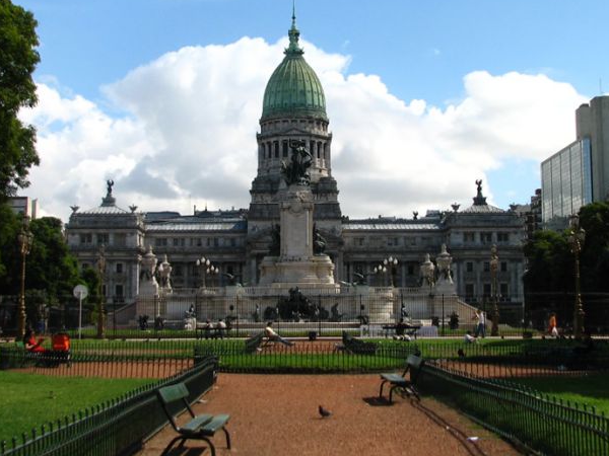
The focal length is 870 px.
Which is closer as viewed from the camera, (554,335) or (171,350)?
(171,350)

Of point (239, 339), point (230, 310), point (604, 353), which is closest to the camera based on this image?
point (604, 353)

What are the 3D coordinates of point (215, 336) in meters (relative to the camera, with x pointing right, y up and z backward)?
(-4.74, -5.81, -46.56)

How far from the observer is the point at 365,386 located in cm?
2463

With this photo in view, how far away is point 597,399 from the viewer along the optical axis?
19.3 metres

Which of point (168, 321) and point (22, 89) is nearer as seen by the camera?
point (22, 89)

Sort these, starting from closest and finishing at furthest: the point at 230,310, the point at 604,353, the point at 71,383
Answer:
the point at 71,383, the point at 604,353, the point at 230,310

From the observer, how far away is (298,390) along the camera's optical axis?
2357cm

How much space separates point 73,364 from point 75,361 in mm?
1523

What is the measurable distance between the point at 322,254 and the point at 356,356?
3838 cm

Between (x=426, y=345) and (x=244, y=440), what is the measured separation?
23473 millimetres

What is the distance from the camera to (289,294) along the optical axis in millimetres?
61328

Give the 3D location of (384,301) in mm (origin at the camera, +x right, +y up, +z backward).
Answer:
(5935, -5482, -65322)

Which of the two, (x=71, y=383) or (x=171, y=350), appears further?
(x=171, y=350)

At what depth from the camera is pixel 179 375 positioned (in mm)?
19185

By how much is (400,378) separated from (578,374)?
7.66 m

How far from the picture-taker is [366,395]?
22478 mm

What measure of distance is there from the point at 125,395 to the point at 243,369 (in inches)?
554

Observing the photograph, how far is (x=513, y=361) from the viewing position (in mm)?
29397

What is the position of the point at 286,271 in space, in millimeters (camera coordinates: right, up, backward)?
(-1379, -3337, -67639)

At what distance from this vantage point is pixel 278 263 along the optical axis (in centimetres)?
6780

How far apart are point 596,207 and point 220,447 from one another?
69274 millimetres

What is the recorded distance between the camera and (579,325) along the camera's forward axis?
43.0 m
